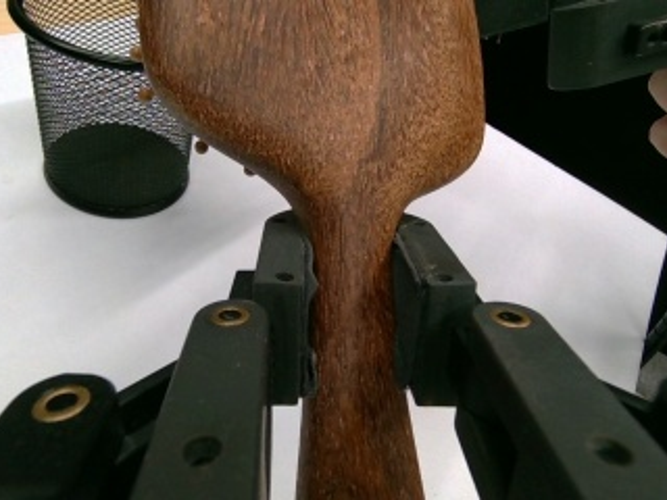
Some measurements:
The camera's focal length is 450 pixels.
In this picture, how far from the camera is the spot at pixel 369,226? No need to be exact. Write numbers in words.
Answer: eight centimetres
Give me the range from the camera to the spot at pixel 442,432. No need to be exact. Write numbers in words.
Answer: twenty-three centimetres
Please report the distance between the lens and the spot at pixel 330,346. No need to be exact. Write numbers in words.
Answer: eight centimetres
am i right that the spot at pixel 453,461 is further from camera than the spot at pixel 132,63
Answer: yes
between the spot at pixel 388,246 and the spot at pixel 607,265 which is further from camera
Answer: the spot at pixel 607,265
